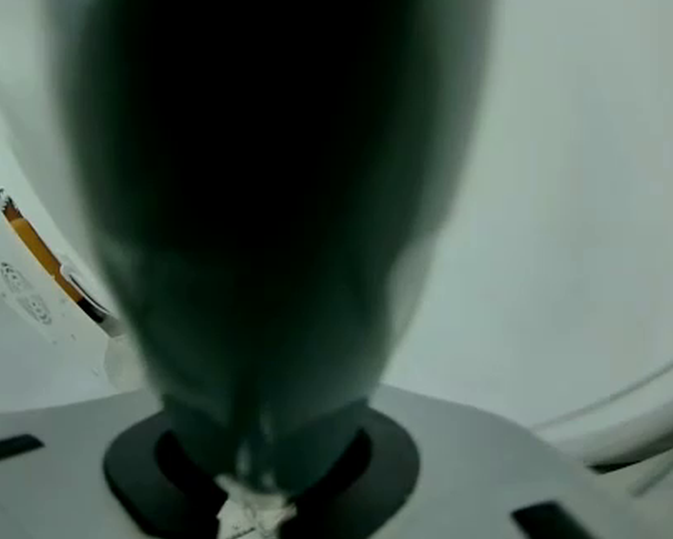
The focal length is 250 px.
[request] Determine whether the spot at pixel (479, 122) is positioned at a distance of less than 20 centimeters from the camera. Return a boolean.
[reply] true
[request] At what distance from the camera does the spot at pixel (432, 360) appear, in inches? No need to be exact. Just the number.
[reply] 8
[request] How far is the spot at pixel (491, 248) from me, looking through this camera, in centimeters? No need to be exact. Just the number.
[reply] 12
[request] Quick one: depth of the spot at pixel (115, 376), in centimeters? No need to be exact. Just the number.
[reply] 32
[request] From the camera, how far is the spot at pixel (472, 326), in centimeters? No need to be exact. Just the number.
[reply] 17
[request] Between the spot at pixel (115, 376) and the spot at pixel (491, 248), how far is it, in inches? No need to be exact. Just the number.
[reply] 21
